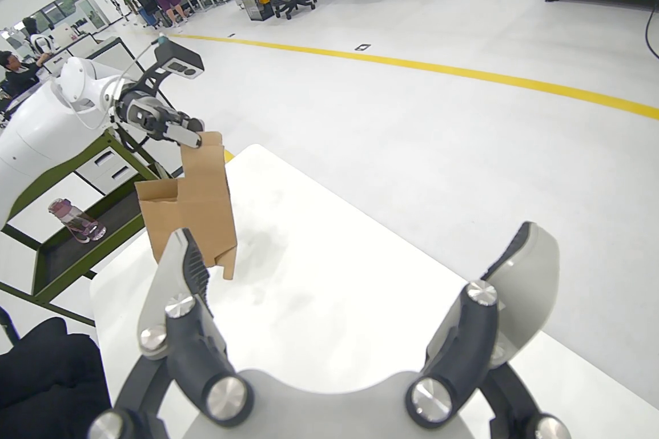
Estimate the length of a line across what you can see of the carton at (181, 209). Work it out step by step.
Physical size ≈ 13.6 cm
Edges: (142, 215), (231, 203)
Size in the image = √((231 − 142)² + (215 − 203)²) = 90 px
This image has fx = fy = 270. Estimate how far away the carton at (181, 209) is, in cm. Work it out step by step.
Distance from the camera = focal length × physical size ÷ size in the image = 270 × 13.6 ÷ 90 = 40.8 cm
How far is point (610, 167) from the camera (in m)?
1.125
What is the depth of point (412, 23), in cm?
258.4
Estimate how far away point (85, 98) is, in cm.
41.2
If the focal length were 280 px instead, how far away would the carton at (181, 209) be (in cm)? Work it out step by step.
Distance from the camera = focal length × physical size ÷ size in the image = 280 × 13.6 ÷ 90 = 42.3 cm
